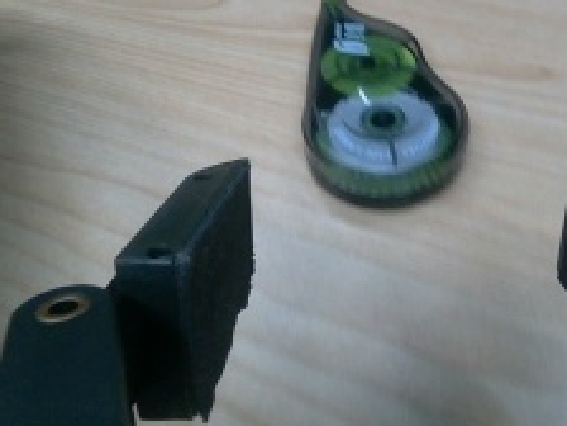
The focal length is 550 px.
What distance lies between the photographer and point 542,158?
0.523ft

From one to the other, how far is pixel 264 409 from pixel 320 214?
5.5 cm

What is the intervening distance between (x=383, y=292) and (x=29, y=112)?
140 mm

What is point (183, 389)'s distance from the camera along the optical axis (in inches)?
2.98

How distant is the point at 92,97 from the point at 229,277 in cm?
13.8

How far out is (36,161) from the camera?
186 millimetres

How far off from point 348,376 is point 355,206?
4.9cm

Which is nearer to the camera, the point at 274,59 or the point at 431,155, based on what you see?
the point at 431,155

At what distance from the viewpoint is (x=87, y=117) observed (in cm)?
19.6

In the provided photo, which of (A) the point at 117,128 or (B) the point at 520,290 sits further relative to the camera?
(A) the point at 117,128

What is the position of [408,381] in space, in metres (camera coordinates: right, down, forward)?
(0.029, 0.039, 0.127)

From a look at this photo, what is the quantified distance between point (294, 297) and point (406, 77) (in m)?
0.076

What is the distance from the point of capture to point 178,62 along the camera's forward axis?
0.208 meters

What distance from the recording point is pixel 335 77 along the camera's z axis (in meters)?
0.173

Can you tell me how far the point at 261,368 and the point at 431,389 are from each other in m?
0.040

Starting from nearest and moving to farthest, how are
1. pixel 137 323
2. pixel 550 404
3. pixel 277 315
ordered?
pixel 137 323, pixel 550 404, pixel 277 315

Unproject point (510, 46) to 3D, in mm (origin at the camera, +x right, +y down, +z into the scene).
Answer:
(84, -61, 192)

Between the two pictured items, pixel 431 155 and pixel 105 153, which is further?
pixel 105 153

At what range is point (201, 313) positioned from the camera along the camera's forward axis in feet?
0.250

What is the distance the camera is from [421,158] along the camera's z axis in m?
0.148

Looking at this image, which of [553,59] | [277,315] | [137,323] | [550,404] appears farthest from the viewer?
[553,59]

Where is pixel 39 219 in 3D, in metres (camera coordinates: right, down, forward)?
(-0.071, 0.001, 0.171)

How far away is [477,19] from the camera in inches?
8.00
